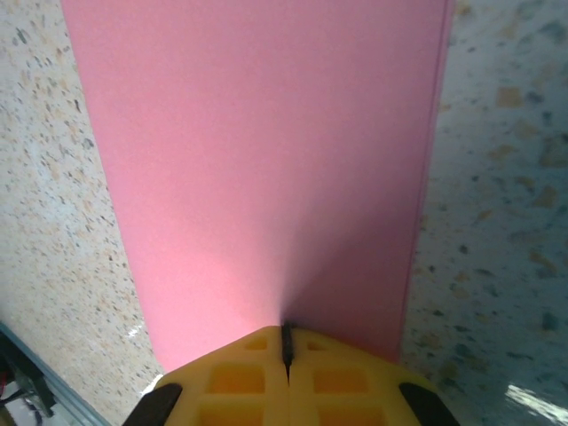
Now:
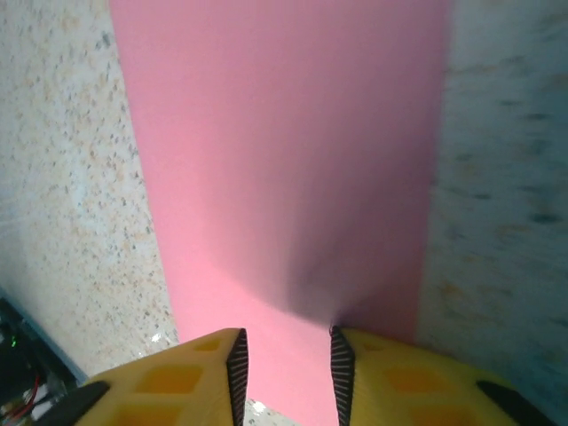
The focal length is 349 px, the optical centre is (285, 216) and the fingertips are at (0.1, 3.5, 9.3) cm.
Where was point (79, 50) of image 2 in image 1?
out of view
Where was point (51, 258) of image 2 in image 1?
[4, 256]
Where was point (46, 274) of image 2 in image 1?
[2, 272]
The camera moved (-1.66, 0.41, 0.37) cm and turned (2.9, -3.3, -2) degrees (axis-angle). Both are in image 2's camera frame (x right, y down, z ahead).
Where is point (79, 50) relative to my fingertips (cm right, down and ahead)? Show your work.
Same point in image 1: out of view, so can't triangulate
Depth by eye: about 12.5 cm
Right of the camera: about -7.5 cm
Down from the camera: about -6.1 cm
Offset = (right, down, depth) - fingertips = (-7.5, -6.1, 12.5) - (0.1, 3.5, 9.3) = (-7.6, -9.6, 3.2) cm
Between the fingers? no
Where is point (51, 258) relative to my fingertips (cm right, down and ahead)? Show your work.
Same point in image 1: (4, 256)
Lens distortion: small, but the shift is too small to rely on once the turn is undone
Depth by eye: about 24.2 cm
Right of the camera: about -16.4 cm
Down from the camera: about 3.0 cm
Offset = (right, down, depth) - fingertips = (-16.4, 3.0, 24.2) - (0.1, 3.5, 9.3) = (-16.5, -0.5, 14.9) cm
Between the fingers? no
